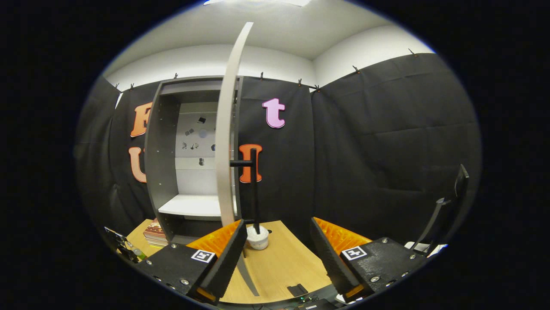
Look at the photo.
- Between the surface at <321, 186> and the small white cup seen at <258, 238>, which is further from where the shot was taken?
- The surface at <321, 186> is the more distant one.
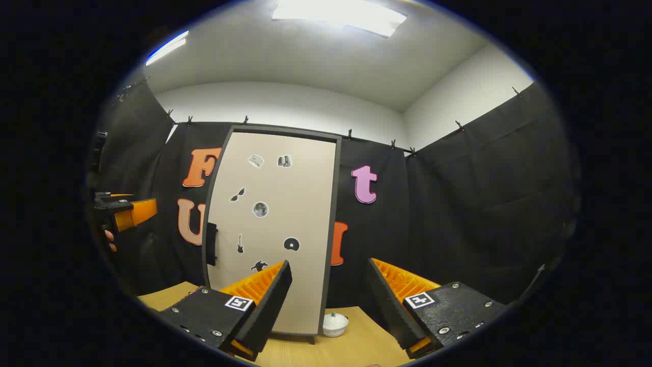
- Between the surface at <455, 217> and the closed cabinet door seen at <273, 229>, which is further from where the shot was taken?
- The surface at <455, 217> is the more distant one.
